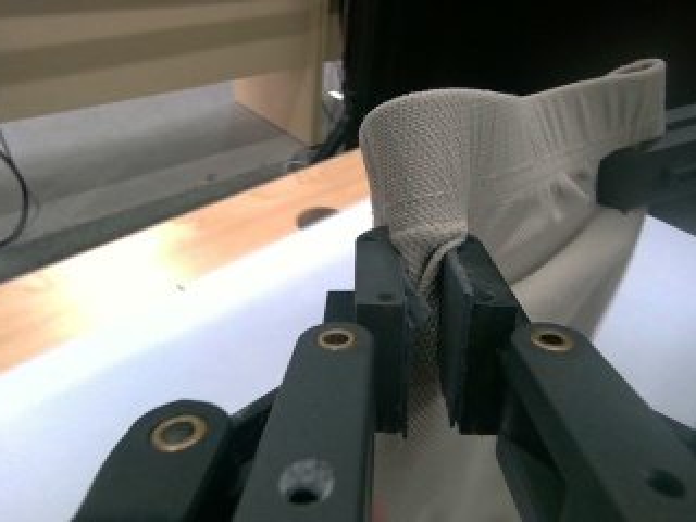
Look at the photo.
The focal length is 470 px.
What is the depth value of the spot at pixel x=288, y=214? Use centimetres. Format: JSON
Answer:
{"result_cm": 44.8}
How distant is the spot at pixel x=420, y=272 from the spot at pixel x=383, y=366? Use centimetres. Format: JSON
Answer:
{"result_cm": 2.7}
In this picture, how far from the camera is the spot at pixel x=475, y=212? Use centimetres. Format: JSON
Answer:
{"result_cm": 11.3}
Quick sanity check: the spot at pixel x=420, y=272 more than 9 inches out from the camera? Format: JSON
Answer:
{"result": false}
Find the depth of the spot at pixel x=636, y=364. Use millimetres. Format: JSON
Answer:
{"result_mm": 313}
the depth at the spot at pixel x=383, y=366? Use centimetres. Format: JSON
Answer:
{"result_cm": 8.0}
